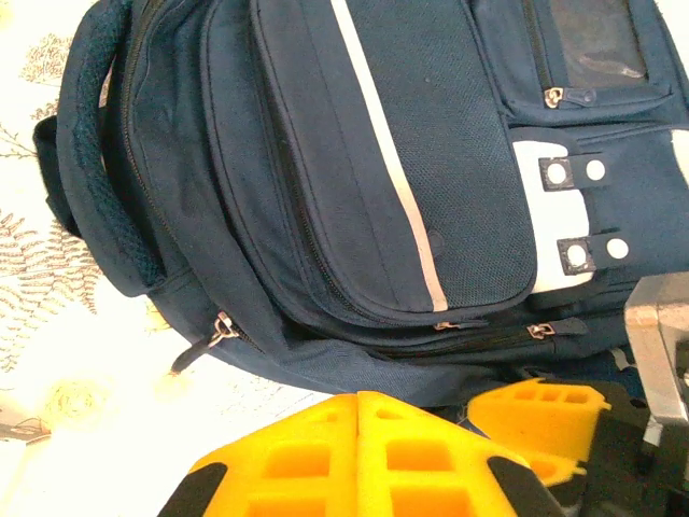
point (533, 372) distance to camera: 9.5 inches
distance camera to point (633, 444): 6.3 inches
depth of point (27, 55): 9.9 inches
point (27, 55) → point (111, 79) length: 3.1 inches
